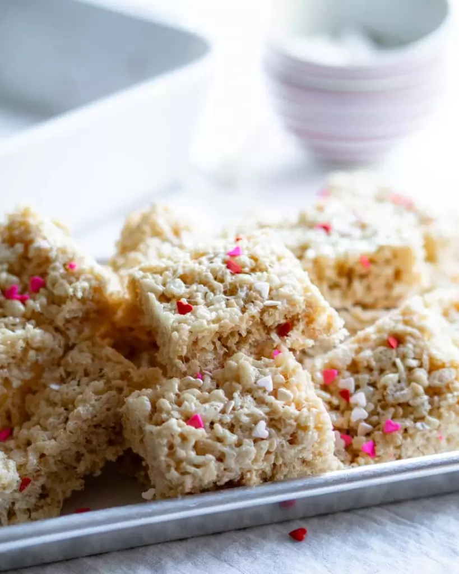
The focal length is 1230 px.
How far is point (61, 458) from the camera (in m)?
0.38
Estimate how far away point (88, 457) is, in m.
0.38
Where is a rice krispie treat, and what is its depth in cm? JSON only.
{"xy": [230, 427], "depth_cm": 36.3}
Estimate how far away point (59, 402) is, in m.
0.38
